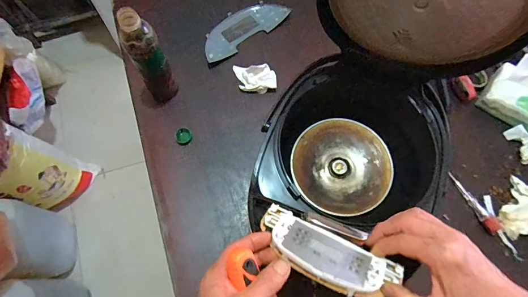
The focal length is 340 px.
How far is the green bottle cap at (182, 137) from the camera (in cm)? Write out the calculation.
Endpoints: (184, 127), (184, 145)
True size ≈ 3.6 cm
Size in pixels = 145 - 127 = 18 px
Distance from the camera = focal length · true size / size in pixels = 340 · 3.6 / 18 = 68.0 cm
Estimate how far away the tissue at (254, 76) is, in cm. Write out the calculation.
Endpoints: (235, 76), (276, 76)
True size ≈ 8.5 cm
Size in pixels = 276 - 235 = 41 px
Distance from the camera = focal length · true size / size in pixels = 340 · 8.5 / 41 = 70.5 cm
